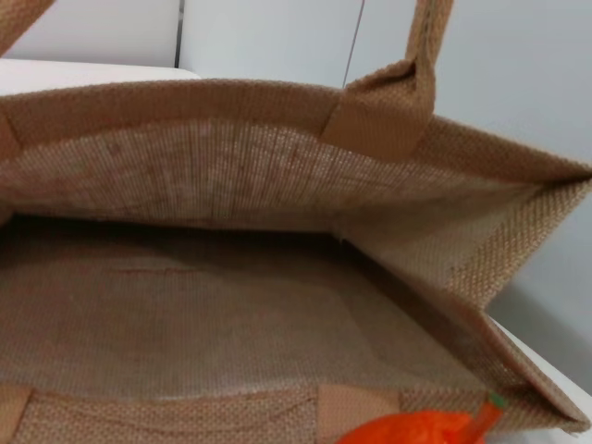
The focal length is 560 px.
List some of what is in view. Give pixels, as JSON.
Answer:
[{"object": "orange", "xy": [416, 430]}]

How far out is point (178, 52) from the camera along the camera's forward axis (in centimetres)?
87.7

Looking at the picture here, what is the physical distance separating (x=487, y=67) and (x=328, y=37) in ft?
0.676

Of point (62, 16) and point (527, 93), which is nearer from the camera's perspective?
point (527, 93)

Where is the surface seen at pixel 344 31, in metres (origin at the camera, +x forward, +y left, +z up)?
(0.537, -0.040, 0.183)

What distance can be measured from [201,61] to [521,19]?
1.769ft

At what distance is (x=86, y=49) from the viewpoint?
80.1 cm

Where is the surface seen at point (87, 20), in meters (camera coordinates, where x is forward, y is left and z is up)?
(0.781, 0.297, 0.280)

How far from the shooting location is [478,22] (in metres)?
0.399

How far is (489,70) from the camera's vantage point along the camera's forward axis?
1.304ft

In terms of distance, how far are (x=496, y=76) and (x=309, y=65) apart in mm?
249

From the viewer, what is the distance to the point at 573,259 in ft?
1.202

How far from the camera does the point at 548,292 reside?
38.4cm

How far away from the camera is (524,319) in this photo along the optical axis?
1.324 ft

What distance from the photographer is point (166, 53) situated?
2.861 feet

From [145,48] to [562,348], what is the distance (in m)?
0.713

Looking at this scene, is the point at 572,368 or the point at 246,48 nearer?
the point at 572,368
